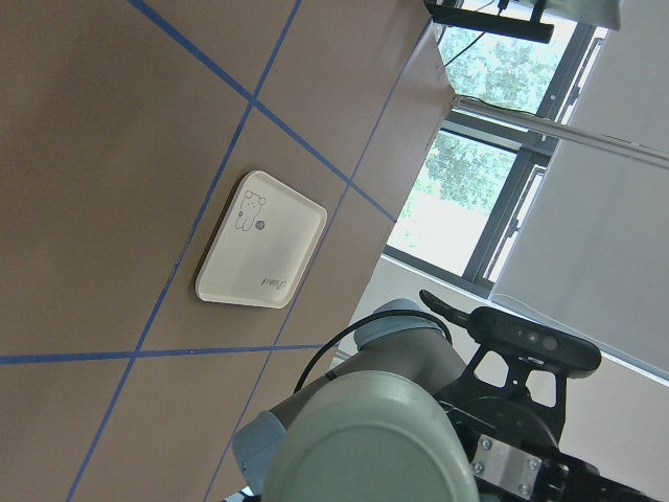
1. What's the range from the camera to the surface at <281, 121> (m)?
around 0.757 m
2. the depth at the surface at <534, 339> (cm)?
around 34.2 cm
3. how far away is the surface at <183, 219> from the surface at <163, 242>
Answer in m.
around 0.041 m
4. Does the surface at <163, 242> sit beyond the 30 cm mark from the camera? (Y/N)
Y
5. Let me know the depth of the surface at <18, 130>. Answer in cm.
around 43.6 cm
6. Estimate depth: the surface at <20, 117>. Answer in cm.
around 43.4 cm
